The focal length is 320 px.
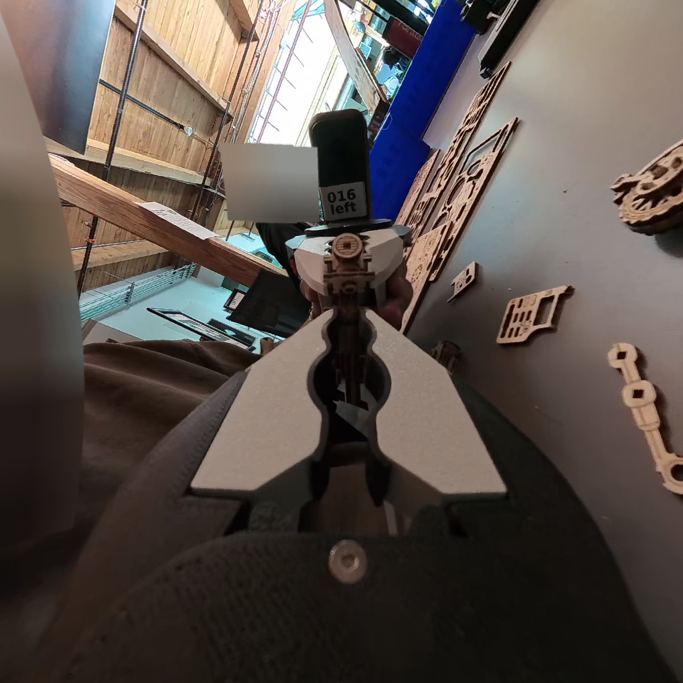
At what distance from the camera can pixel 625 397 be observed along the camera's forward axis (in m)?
0.105

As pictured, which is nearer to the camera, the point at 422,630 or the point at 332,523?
the point at 422,630

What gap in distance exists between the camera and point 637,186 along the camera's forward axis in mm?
117

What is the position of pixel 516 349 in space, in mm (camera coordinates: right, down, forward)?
(92, 4, 167)

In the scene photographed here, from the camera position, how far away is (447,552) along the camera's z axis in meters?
0.051

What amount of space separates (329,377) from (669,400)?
10.6 centimetres

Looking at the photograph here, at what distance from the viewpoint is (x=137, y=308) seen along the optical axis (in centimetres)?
467.1

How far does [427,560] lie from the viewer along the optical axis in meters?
0.050

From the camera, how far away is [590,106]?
0.648 ft

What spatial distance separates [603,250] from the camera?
0.142 meters

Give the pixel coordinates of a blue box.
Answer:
(420, 78)

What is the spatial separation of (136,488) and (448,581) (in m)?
0.060

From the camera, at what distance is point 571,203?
0.176 meters

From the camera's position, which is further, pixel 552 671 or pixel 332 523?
pixel 332 523

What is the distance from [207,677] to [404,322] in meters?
0.318

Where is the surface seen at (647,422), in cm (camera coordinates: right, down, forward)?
(9.4, 2.5, 9.7)

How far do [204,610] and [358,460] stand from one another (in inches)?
10.58
